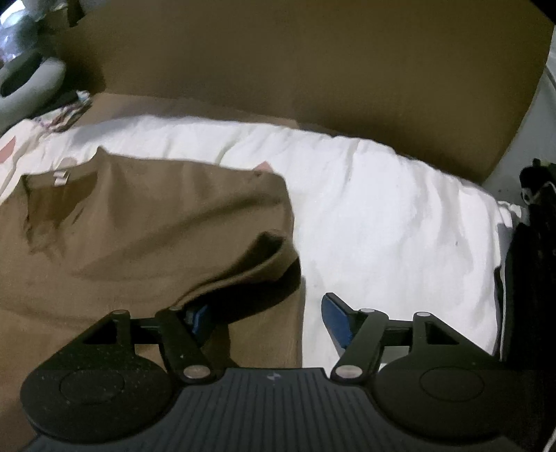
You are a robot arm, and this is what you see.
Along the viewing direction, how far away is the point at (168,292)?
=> I'd say 15.3 centimeters.
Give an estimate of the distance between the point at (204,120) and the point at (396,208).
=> roughly 24.3 centimeters
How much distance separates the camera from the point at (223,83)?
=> The depth is 29.2 centimeters.
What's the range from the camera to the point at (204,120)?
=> Estimated at 29.0 centimeters.
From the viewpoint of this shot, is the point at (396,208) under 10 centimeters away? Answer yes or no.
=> no
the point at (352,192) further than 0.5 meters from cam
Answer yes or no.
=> no
